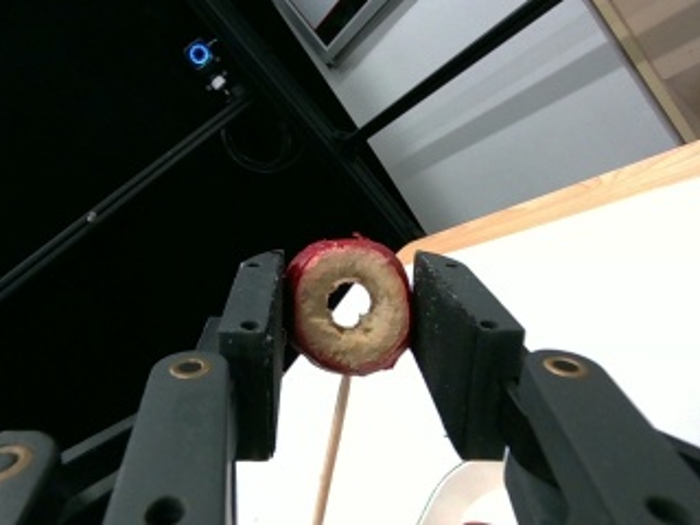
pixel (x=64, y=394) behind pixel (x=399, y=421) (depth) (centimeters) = 82.2
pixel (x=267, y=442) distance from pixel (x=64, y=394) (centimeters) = 135.8
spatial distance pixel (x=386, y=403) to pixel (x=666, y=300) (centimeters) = 20.2
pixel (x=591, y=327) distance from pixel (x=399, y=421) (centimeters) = 14.4
